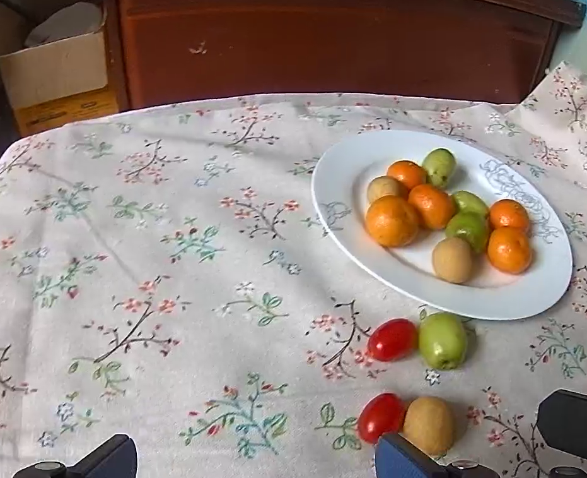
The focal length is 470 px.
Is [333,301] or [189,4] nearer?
[333,301]

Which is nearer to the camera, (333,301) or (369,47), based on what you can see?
(333,301)

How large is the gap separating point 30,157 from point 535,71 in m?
0.52

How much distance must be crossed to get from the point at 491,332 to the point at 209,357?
16.7 cm

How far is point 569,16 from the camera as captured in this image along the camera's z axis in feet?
1.32

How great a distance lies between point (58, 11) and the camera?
0.59m

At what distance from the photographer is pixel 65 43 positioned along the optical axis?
1.465ft

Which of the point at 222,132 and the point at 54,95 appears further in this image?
the point at 54,95

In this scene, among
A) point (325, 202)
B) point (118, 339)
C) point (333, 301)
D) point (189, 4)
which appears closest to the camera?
point (118, 339)

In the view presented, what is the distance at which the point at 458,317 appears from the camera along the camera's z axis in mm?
270

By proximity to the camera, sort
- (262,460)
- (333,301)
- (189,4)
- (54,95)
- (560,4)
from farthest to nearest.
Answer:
1. (54,95)
2. (560,4)
3. (189,4)
4. (333,301)
5. (262,460)

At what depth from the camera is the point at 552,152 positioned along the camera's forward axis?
0.46 meters

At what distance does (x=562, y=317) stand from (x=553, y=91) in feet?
0.89

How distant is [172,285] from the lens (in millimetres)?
273

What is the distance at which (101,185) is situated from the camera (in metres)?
0.34

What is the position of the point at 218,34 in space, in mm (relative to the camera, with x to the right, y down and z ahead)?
(-60, -177, 373)

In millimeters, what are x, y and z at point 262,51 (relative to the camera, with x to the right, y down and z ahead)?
(-24, -168, 395)

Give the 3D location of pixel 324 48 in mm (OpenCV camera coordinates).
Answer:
(30, -176, 407)

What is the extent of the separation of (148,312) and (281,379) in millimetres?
86

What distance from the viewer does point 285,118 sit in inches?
16.09

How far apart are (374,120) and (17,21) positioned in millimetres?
565

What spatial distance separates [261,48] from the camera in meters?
0.39

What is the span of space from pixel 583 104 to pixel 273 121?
1.058 ft
